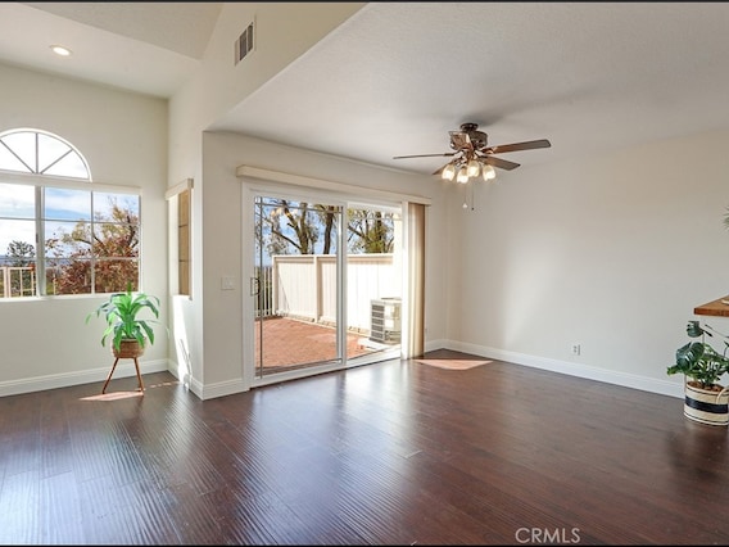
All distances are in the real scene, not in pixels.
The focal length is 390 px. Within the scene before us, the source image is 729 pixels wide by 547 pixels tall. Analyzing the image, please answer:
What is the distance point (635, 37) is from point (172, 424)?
3.95 meters

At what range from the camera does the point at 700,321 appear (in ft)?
11.9

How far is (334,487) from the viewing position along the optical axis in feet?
7.16

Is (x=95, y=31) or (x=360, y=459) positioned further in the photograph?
(x=360, y=459)

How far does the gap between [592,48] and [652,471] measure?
8.32ft

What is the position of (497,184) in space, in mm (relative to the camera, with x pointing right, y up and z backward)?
(1785, 1202, -5217)

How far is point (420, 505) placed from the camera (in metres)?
2.02

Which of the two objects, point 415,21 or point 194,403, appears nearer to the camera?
point 415,21

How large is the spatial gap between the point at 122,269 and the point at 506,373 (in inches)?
177

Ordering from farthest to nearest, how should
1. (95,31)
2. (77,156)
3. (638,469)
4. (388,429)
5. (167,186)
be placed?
(167,186) > (77,156) > (388,429) > (638,469) > (95,31)

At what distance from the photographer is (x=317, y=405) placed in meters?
3.49

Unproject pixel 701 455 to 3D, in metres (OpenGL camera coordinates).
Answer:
(2.26, -1.22, -2.62)

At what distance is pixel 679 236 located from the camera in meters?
3.74

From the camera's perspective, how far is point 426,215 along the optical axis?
5.57 m

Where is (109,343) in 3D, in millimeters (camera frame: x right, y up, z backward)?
(-2694, -738, -4037)

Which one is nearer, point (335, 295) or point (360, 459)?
point (360, 459)

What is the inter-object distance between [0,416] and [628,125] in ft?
18.6

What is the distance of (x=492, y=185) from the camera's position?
5290 millimetres

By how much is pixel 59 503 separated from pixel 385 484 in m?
1.64

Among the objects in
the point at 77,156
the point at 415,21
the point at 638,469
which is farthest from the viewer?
the point at 77,156

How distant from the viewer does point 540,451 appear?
265 cm

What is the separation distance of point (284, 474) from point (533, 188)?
169 inches

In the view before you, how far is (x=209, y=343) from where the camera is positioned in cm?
366
